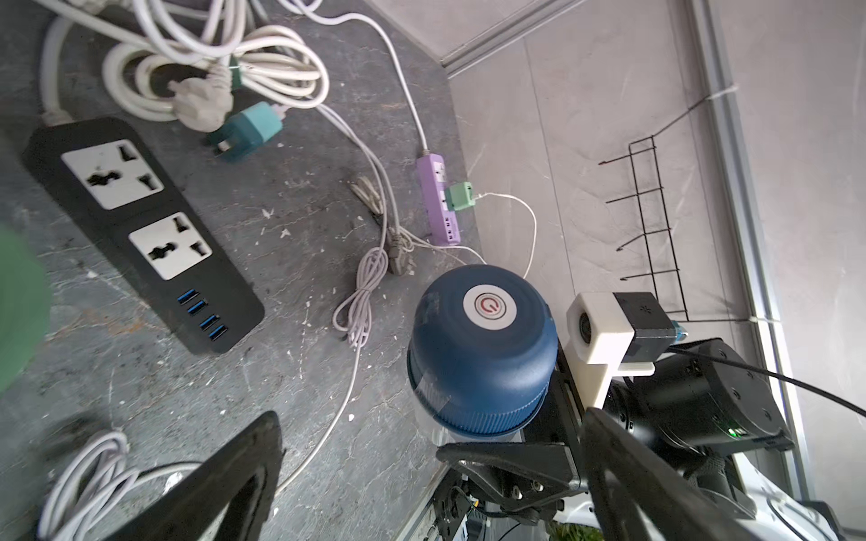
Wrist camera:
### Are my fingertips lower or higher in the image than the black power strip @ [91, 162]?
lower

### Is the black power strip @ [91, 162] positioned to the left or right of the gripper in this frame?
left

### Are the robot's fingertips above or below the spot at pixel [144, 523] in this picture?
above

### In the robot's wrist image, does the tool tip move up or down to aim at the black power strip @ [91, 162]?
up

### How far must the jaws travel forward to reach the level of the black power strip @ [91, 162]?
121 mm

